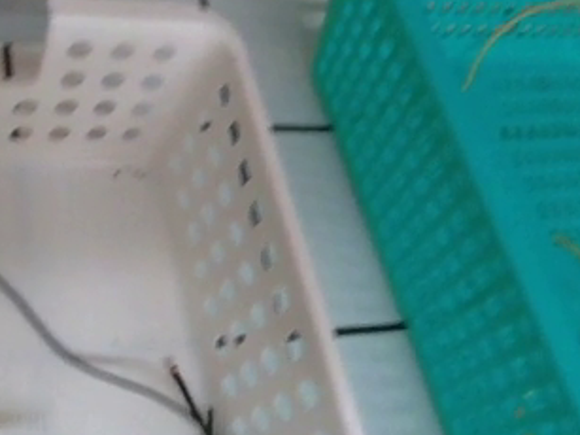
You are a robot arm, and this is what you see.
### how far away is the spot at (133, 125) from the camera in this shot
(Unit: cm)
About 28.6 centimetres

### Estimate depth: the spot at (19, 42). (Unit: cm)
About 23.2 centimetres

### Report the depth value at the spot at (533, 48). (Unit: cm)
About 45.0 centimetres

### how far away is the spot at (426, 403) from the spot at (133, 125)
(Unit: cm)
About 16.4 centimetres

